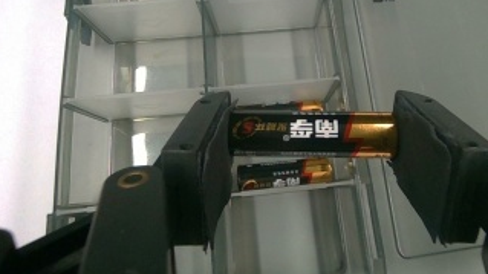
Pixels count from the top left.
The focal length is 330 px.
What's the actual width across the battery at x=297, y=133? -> Around 0.011 m
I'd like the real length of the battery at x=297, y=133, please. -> Around 0.042 m
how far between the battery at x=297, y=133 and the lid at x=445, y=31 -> Around 0.172 m
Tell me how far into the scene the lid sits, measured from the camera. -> Around 0.212 m
